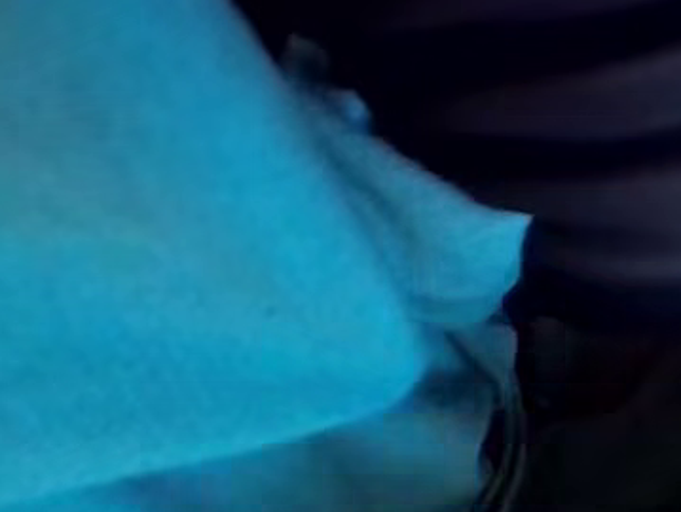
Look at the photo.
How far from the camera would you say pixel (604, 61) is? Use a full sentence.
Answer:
The camera sees pixel (604, 61) at a depth of 67 mm.
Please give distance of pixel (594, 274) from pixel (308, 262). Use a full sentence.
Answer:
The distance from pixel (594, 274) to pixel (308, 262) is 45 mm.
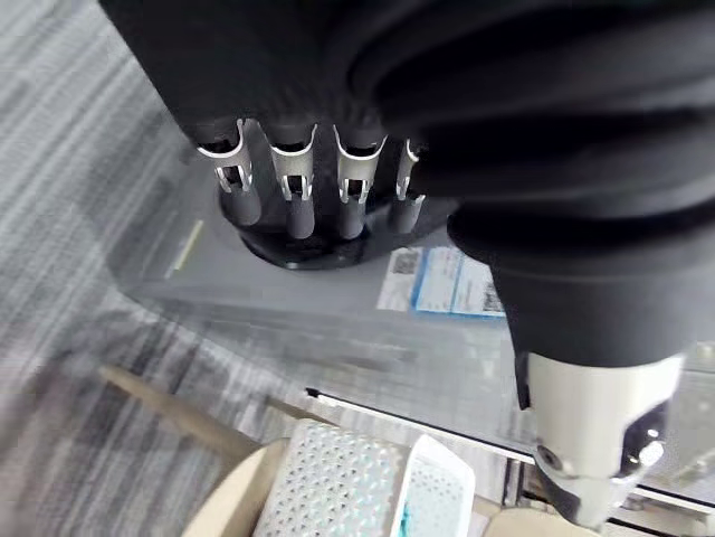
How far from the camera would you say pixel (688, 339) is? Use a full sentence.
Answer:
The camera sees pixel (688, 339) at a depth of 90 mm.
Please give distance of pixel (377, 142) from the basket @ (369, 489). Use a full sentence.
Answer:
The distance from pixel (377, 142) to the basket @ (369, 489) is 262 mm.
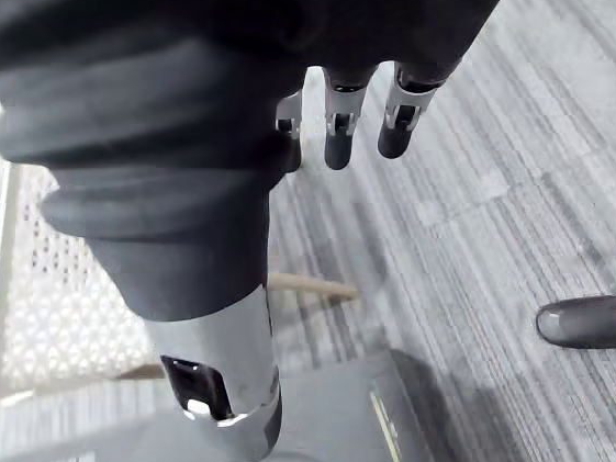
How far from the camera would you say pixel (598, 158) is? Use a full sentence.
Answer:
The camera sees pixel (598, 158) at a depth of 532 mm.
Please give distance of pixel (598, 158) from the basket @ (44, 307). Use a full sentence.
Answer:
The distance from pixel (598, 158) to the basket @ (44, 307) is 745 mm.
